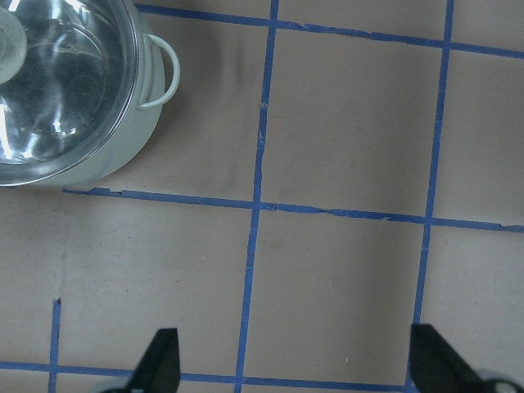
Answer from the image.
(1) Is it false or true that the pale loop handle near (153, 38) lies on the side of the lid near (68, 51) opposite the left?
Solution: true
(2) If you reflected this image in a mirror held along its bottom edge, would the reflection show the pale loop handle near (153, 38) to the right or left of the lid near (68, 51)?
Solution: right
